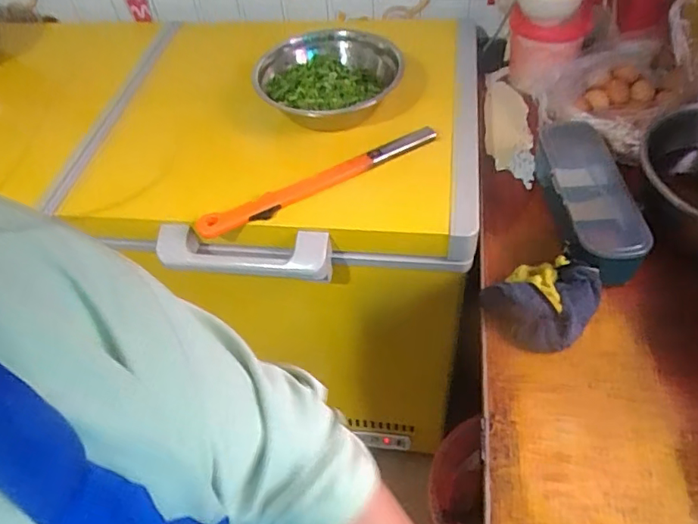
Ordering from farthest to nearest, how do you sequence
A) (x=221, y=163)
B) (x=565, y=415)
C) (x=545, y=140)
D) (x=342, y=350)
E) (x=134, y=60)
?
(x=221, y=163) → (x=134, y=60) → (x=342, y=350) → (x=545, y=140) → (x=565, y=415)

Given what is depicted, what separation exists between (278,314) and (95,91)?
0.733 m

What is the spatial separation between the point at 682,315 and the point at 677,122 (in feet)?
0.943

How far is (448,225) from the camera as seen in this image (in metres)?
0.733

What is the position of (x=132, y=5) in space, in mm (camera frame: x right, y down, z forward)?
(-465, -551, 1155)

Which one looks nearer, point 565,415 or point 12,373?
point 12,373

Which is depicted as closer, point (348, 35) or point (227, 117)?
point (348, 35)

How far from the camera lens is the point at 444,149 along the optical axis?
0.818m

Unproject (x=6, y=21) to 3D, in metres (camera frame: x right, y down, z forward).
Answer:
(-0.722, -0.506, 1.132)

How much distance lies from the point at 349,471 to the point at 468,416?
765mm

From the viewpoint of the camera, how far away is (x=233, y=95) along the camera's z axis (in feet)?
4.134

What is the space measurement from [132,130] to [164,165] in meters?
0.120

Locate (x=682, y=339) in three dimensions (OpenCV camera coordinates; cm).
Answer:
(40.4, 9.4, 65.0)

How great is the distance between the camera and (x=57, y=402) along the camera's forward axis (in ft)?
0.660

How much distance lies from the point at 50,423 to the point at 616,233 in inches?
26.13

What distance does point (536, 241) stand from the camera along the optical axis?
74.4 centimetres

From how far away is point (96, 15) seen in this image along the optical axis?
3.876 ft

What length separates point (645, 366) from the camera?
638mm

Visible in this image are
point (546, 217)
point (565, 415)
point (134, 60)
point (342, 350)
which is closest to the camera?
point (565, 415)

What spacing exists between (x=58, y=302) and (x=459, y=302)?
0.689 meters

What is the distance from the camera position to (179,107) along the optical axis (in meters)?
1.363

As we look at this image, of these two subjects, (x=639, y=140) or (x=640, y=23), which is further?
(x=640, y=23)

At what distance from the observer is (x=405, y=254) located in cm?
77.1
